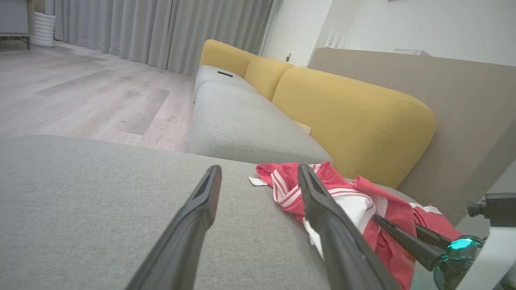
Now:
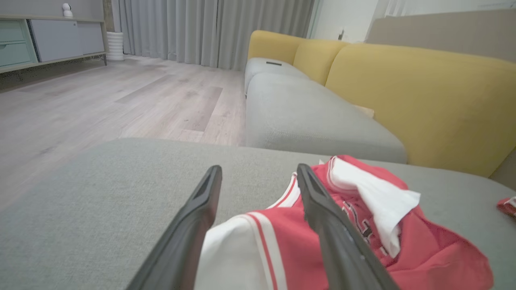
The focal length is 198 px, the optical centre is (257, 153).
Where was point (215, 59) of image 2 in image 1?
[165, 60]
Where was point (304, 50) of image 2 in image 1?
[254, 66]
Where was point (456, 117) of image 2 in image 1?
[371, 137]
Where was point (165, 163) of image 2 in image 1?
[86, 166]
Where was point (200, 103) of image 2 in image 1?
[142, 104]
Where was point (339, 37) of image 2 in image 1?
[287, 59]
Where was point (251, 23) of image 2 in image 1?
[206, 31]
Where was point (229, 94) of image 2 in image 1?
[176, 98]
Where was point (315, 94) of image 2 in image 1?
[260, 108]
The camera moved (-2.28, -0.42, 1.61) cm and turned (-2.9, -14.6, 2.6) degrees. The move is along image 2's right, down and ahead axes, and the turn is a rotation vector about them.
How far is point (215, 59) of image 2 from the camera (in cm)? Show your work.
Same point in image 1: (165, 60)
Lens distortion: small
With the camera's turn undone = (165, 60) rotated by (2.9, 14.6, -2.6) degrees = (216, 59)
Parallax in x = 216 - 215 = 1 px, too small to triangulate
Estimated depth ≈ 336.0 cm
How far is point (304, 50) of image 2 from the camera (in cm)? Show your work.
Same point in image 1: (254, 66)
Lens distortion: small
With the camera's turn undone = (254, 66) rotated by (2.9, 14.6, -2.6) degrees = (301, 50)
Parallax in x = 301 - 304 = -3 px, too small to triangulate
Estimated depth ≈ 221.2 cm
